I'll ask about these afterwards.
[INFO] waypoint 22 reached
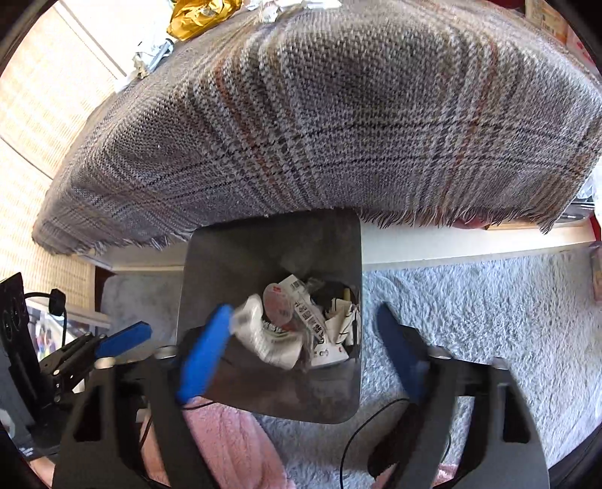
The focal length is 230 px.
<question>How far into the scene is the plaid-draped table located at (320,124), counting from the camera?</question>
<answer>10.1 cm</answer>
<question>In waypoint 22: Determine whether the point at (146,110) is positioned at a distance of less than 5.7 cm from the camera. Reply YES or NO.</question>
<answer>NO</answer>
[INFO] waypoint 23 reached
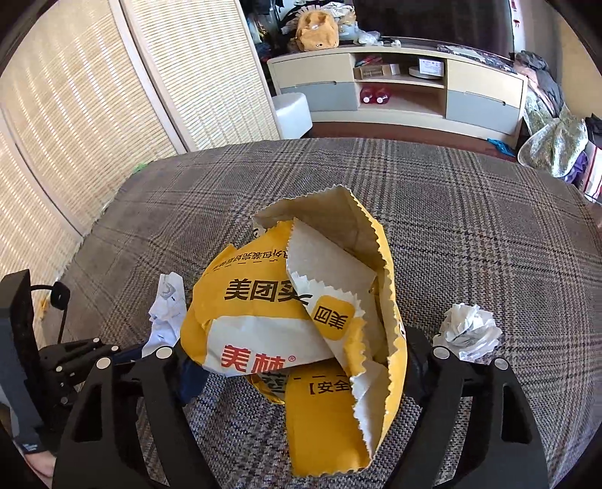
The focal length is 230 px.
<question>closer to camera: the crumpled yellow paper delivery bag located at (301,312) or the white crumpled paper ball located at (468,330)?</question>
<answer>the crumpled yellow paper delivery bag</answer>
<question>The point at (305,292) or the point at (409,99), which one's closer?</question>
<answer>the point at (305,292)</answer>
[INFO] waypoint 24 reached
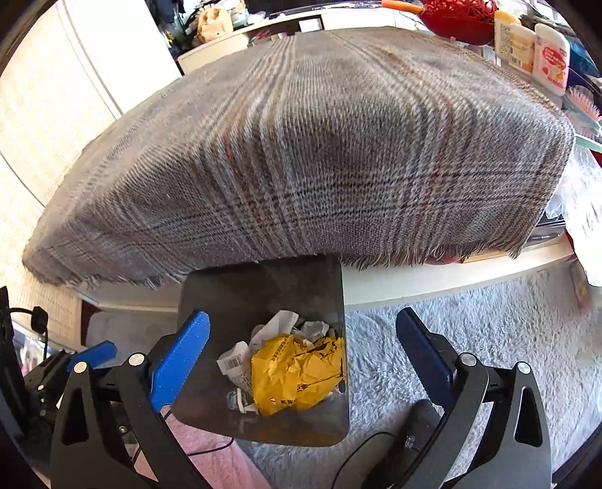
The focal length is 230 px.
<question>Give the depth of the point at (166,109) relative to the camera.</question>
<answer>21.4 cm</answer>
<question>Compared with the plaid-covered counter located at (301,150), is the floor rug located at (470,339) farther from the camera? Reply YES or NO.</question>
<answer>YES</answer>
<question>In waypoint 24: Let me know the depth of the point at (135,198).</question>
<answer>13.5 cm</answer>
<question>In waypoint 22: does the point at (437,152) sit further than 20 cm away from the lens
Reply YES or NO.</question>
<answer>NO</answer>
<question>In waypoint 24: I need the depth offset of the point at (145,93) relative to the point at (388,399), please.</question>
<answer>35.2 cm</answer>
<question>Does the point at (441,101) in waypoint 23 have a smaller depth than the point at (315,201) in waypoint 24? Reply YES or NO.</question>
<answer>NO</answer>
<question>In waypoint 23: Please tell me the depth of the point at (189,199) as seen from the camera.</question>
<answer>31.7 cm</answer>
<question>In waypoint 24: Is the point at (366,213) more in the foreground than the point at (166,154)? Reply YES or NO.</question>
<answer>NO</answer>
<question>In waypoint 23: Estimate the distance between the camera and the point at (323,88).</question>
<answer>108.2 cm</answer>
